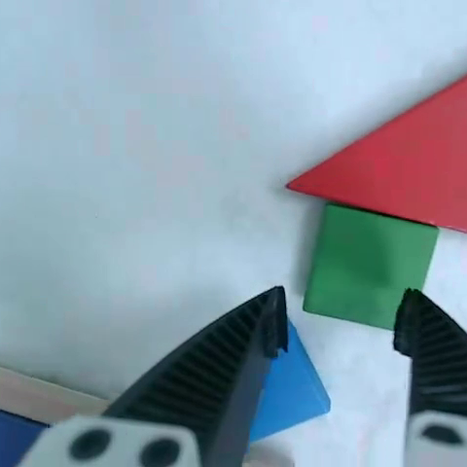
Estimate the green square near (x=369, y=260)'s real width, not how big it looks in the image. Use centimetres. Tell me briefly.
The breadth of the green square near (x=369, y=260) is about 3.8 centimetres.
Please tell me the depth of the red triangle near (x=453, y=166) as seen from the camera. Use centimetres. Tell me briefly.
The red triangle near (x=453, y=166) appears at a camera distance of 14.2 centimetres.
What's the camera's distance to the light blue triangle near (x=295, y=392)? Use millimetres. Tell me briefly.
The range from the camera to the light blue triangle near (x=295, y=392) is 156 millimetres.
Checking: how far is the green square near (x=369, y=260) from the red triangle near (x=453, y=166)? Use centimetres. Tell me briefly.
Between the green square near (x=369, y=260) and the red triangle near (x=453, y=166), the distance is 4.1 centimetres.
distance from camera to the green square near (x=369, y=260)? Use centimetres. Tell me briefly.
The range from the camera to the green square near (x=369, y=260) is 14.9 centimetres.
